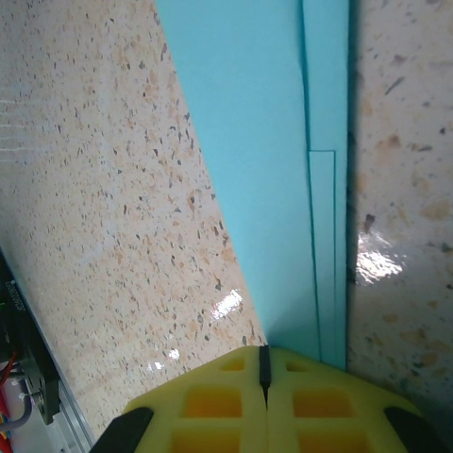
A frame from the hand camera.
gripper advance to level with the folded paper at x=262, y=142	0.008 metres
